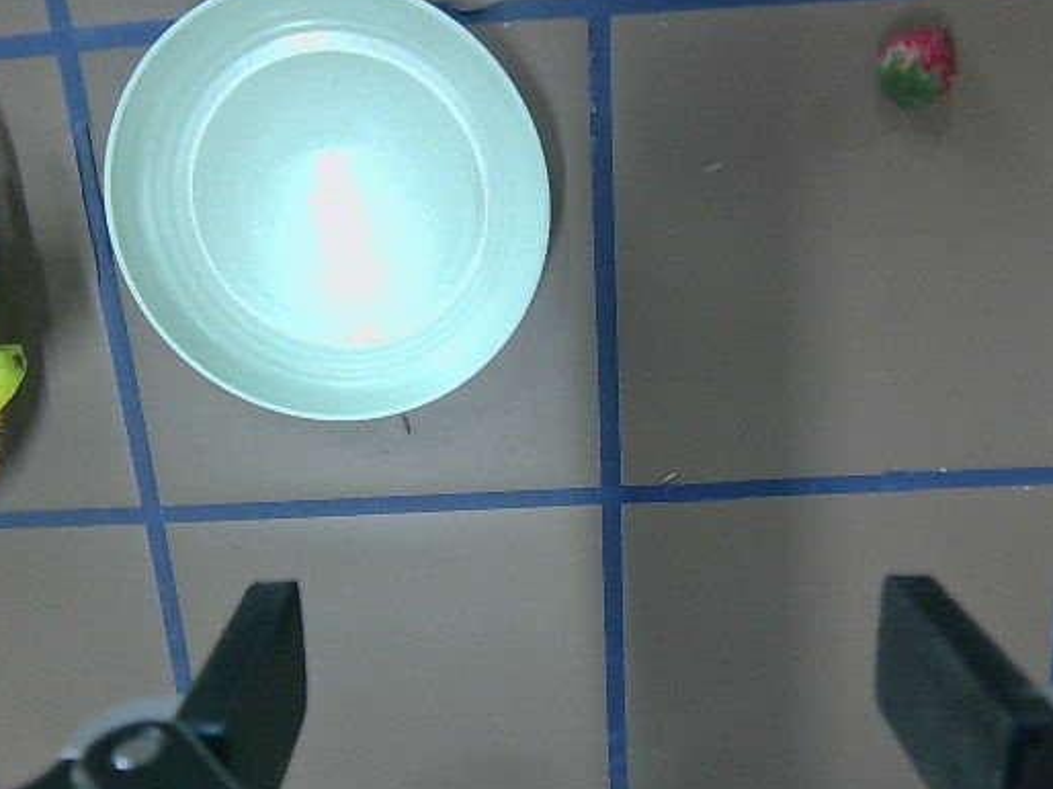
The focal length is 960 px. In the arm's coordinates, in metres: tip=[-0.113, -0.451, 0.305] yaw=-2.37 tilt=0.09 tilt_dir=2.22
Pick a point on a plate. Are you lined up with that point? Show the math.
Plate: pixel (328, 183)
Where the gripper would land: (565, 261)
Error right in the picture ≈ -0.108 m
Error up in the picture ≈ 0.038 m
Picture right, in the arm's axes = (cos(yaw), sin(yaw)) = (cos(-2.37), sin(-2.37)) = (-0.717, -0.697)
Picture up, in the arm's axes = (-sin(yaw), cos(yaw)) = (0.697, -0.717)
Move = error right × picture right + error up × picture up = -0.108 × (-0.717, -0.697) + 0.038 × (0.697, -0.717) = (0.104, 0.048) m
Target = tip + move = (-0.113, -0.451) + (0.104, 0.048) = (-0.009, -0.403) m
Distance to move = √(0.104² + 0.048²) = 0.115 m
Lined up (within 0.02 m)? 0.115 ≥ 0.02, so no
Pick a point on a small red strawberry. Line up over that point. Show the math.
Small red strawberry: pixel (916, 62)
Where the gripper would land: (565, 261)
Error right in the picture ≈ 0.144 m
Error up in the picture ≈ 0.087 m
Picture right, in the arm's axes = (cos(yaw), sin(yaw)) = (cos(-2.37), sin(-2.37)) = (-0.717, -0.697)
Picture up, in the arm's axes = (-sin(yaw), cos(yaw)) = (0.697, -0.717)
Move = error right × picture right + error up × picture up = 0.144 × (-0.717, -0.697) + 0.087 × (0.697, -0.717) = (-0.043, -0.163) m
Target = tip + move = (-0.113, -0.451) + (-0.043, -0.163) = (-0.156, -0.614) m
Distance to move = √((-0.043)² + (-0.163)²) = 0.169 m
Lined up to begin with (within 0.02 m)? 0.169 ≥ 0.02, so no
